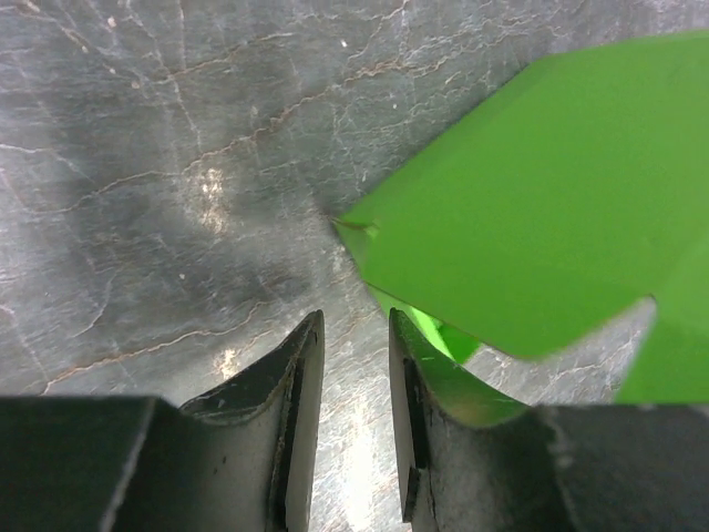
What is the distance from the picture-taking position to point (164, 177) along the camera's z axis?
4.82 inches

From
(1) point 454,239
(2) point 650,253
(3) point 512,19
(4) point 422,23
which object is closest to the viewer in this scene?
(2) point 650,253

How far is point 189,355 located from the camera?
0.14m

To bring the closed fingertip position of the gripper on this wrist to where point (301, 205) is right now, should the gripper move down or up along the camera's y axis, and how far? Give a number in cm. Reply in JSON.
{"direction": "up", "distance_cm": 4.1}

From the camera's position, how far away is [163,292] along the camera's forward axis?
0.426ft

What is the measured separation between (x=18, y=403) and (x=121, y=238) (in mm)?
97

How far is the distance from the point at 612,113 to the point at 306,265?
115mm

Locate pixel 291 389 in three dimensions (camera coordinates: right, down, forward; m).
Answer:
(-0.014, 0.024, 0.087)

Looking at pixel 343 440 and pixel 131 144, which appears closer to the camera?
pixel 131 144

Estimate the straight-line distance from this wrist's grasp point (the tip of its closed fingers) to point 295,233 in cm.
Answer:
3.7

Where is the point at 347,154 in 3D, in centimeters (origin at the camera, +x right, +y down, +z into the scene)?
(-0.5, -4.0, 15.5)

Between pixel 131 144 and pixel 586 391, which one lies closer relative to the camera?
pixel 131 144

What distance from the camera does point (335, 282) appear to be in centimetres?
16.5

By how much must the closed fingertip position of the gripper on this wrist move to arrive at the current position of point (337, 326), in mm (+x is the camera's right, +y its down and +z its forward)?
(-7, 4, 22)

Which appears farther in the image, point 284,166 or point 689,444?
point 284,166

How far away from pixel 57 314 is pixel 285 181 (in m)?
0.07

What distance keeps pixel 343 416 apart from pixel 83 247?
4.66 inches

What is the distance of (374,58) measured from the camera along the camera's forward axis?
152 mm

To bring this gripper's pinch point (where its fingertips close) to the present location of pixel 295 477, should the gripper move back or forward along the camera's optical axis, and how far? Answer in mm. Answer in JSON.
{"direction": "back", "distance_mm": 68}

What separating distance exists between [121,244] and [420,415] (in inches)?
3.78

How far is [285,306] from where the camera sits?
0.15m

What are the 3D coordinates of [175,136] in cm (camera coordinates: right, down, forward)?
(-5.2, -3.7, 12.1)

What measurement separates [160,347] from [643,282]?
0.440 ft

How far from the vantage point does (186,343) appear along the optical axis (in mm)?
138

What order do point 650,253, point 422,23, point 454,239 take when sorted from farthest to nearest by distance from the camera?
point 422,23, point 454,239, point 650,253

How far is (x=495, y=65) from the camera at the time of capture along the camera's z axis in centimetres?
18.6

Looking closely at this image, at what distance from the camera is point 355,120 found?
15.3cm
